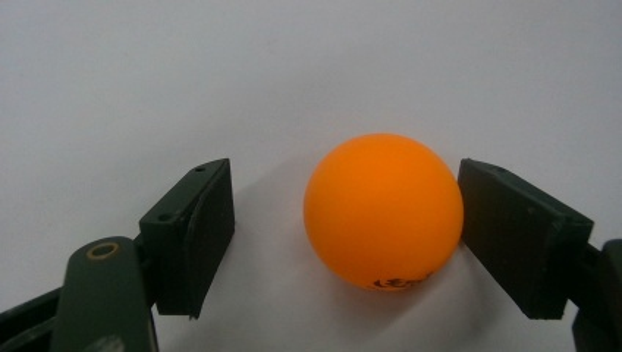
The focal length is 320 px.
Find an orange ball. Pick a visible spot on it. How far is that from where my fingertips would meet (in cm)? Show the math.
Where the fingertips would meet: pixel (339, 181), depth ≈ 11.2 cm
Orange ball: pixel (383, 198), depth ≈ 6.9 cm
Forward = object depth - fingertip depth = 6.9 - 11.2 = -4.3 cm
Right of the fingertips ≈ 0.6 cm
Down from the fingertips ≈ 0.3 cm
Total distance = sqrt(forward^2 + right^2 + down^2) = sqrt((-4.3)^2 + 0.6^2 + 0.3^2) = 4.4 cm
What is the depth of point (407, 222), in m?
0.068
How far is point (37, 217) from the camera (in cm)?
10.6
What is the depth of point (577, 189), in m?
0.108
